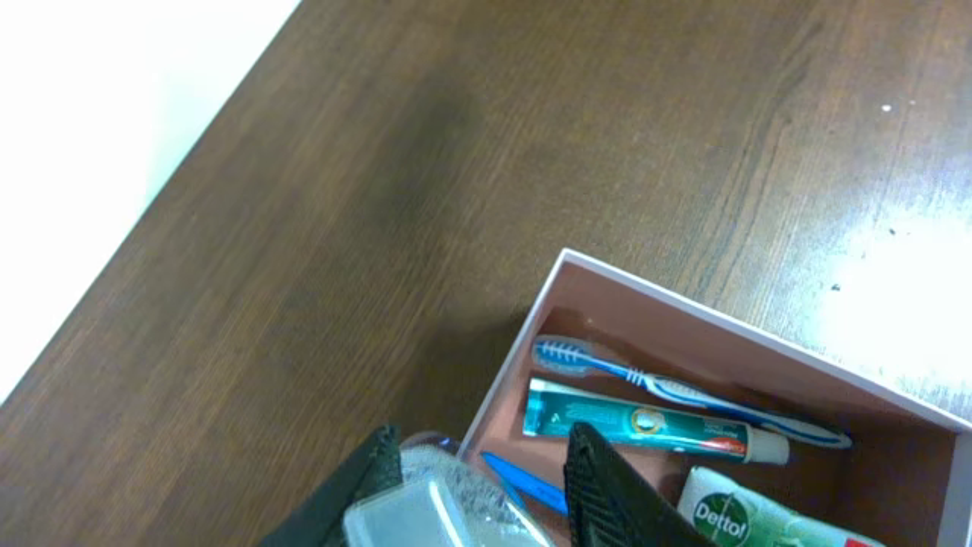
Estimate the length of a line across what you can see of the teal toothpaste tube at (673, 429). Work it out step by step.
Actual size ~ 14.8 cm
Edge pixels: (528, 406), (787, 447)
Apparent size = sqrt((787 - 528)**2 + (447 - 406)**2) = 262 px
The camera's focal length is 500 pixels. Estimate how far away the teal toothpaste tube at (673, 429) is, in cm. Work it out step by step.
Depth = focal length * actual size / apparent size = 500 * 14.8 / 262 = 28.2 cm
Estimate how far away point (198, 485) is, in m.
0.320
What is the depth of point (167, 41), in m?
0.350
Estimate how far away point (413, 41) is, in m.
0.430
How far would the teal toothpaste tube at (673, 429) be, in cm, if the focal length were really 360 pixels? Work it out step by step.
Depth = focal length * actual size / apparent size = 360 * 14.8 / 262 = 20.3 cm
